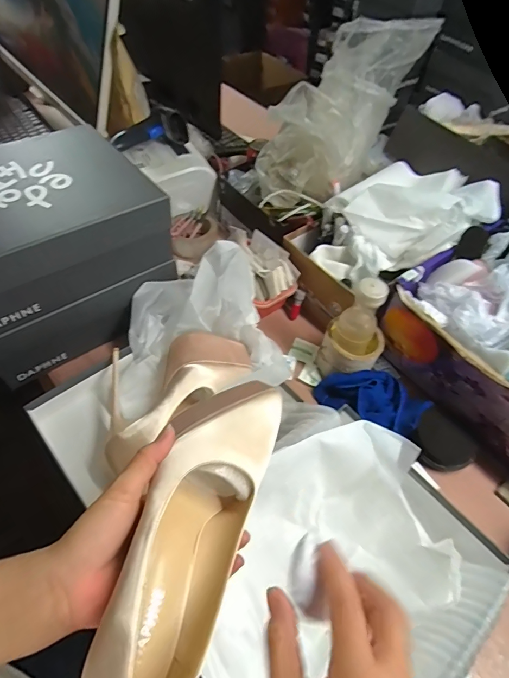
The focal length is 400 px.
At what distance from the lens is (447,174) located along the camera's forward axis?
2.480ft

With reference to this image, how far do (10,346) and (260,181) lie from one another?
21.30 inches

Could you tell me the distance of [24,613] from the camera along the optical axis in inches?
9.65

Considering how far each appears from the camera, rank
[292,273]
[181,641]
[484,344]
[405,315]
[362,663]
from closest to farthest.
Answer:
1. [362,663]
2. [181,641]
3. [484,344]
4. [405,315]
5. [292,273]

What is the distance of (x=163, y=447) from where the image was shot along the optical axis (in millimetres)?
305

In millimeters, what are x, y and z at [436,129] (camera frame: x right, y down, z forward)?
(364, -419, 799)

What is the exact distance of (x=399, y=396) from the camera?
59.5cm

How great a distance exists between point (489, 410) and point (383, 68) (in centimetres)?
60.8

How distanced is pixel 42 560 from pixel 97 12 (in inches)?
36.37

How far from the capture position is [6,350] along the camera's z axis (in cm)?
54.1

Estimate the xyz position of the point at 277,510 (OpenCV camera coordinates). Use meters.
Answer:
(0.025, 0.189, 0.439)

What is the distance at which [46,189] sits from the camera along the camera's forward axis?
53.3 cm

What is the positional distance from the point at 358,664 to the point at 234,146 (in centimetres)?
108.6

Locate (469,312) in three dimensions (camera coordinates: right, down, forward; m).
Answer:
(0.297, -0.037, 0.552)

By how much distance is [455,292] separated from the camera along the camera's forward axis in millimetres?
587

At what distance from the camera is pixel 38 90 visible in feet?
3.139

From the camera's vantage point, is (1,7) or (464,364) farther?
(1,7)

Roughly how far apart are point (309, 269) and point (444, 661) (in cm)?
55.0

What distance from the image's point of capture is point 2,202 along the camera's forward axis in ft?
1.667

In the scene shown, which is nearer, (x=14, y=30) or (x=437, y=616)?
(x=437, y=616)

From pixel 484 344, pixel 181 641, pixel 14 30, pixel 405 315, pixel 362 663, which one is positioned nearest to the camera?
pixel 362 663

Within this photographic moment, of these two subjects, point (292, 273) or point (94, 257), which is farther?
point (292, 273)

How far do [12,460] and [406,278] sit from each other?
1413 mm
